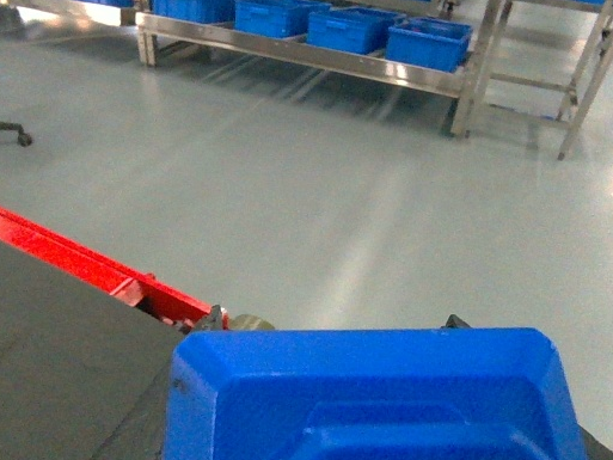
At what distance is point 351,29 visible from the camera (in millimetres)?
2459

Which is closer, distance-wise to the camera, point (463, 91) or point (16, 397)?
point (16, 397)

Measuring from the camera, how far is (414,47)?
93.31 inches

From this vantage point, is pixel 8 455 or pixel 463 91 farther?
pixel 463 91

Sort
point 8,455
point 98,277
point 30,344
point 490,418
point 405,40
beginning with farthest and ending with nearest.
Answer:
point 405,40
point 98,277
point 30,344
point 8,455
point 490,418

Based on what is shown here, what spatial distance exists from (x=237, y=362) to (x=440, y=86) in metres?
2.524

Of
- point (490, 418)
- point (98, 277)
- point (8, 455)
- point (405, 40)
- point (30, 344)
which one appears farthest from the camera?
point (405, 40)

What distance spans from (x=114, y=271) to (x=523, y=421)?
46.5cm

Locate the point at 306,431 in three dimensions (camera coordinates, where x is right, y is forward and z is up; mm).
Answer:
(0, 63, -26)

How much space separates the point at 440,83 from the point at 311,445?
99.41 inches

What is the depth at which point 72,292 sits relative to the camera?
1.458 feet

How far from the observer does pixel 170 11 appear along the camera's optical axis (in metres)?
2.733

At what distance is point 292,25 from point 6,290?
2486 millimetres

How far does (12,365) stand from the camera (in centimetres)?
37.8

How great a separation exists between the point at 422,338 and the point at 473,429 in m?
0.014

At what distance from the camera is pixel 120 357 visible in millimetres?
394

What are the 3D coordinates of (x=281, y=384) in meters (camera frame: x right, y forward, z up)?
(-0.003, 0.065, -0.021)

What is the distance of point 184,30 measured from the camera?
8.974ft

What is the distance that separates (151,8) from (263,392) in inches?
125.89

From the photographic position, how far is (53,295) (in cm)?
43.9

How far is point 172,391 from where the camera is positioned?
7.2 cm

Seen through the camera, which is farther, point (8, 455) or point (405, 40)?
point (405, 40)

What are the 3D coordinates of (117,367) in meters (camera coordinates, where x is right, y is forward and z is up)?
(-0.153, 0.386, -0.112)
